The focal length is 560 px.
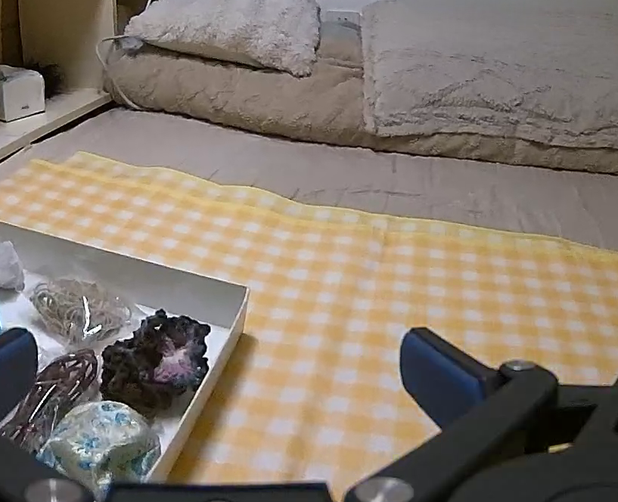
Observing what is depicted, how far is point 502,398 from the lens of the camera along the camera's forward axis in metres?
0.08

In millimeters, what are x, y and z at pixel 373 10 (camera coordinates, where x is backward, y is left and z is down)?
(-1172, -155, -529)

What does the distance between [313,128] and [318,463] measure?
71.5 cm

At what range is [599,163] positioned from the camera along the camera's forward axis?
949 millimetres

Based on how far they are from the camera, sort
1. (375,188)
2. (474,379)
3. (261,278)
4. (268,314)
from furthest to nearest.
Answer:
(375,188)
(261,278)
(268,314)
(474,379)

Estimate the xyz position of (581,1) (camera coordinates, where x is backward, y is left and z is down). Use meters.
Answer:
(-1.163, -0.687, -0.576)

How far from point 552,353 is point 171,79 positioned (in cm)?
84.2

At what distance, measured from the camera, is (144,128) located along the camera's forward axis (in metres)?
0.98

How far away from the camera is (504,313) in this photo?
0.57m

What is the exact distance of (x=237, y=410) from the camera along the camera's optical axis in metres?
0.43

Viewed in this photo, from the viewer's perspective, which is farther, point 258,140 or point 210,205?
point 258,140

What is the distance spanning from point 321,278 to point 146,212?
0.807 feet

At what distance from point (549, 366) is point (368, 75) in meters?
0.70

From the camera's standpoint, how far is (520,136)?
96.1cm

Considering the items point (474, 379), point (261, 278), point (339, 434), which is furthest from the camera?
point (261, 278)

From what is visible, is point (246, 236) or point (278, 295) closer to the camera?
point (278, 295)

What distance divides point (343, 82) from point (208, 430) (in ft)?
2.58

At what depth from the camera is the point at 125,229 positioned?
0.66 meters

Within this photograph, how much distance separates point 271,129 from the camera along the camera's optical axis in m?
1.01

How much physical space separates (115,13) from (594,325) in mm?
1022

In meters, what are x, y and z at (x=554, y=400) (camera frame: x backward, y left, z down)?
(-0.085, -0.041, 0.025)

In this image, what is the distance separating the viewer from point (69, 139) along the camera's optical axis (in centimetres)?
89.3

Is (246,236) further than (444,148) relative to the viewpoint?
No
